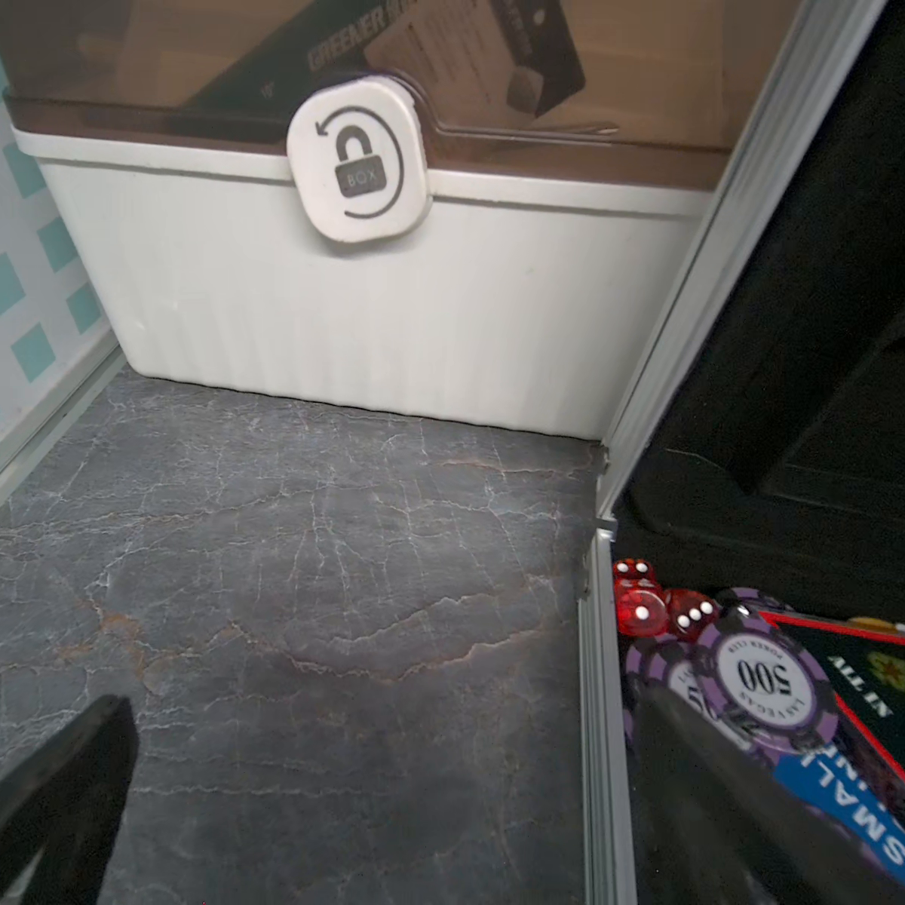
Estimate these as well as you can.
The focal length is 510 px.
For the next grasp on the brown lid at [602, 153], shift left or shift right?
Right
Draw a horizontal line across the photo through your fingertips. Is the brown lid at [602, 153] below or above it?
Above
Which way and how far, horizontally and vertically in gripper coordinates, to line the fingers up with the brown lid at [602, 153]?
7.5cm to the right, 9.1cm up
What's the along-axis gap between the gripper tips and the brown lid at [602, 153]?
Approx. 13.3cm
